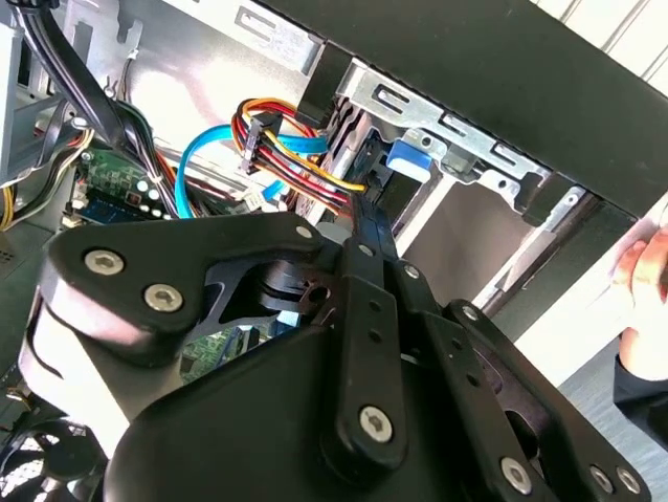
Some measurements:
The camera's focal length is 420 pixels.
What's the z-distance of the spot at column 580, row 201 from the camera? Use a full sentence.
The estimated depth of the spot at column 580, row 201 from the camera is 15.4 centimeters.
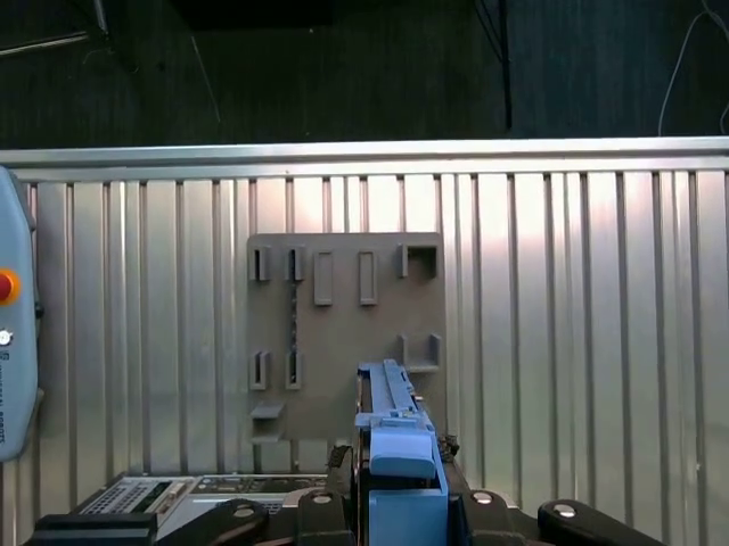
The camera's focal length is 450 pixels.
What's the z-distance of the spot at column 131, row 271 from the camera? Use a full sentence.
The estimated depth of the spot at column 131, row 271 from the camera is 48.0 centimeters.
